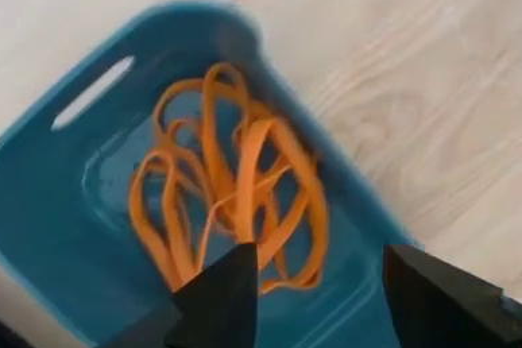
Checking alignment with the blue basket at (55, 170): does the arm go left or right? Reply in plain English.

Looks like left.

Forward gap along the gripper's axis between gripper tips and the blue basket in m? Reply in plain English.

0.057 meters along the approach axis.

Homework: in the wrist camera image, how far above or below the gripper axis is the blue basket in m? Reply in plain English.

0.007 meters up in the wrist view.

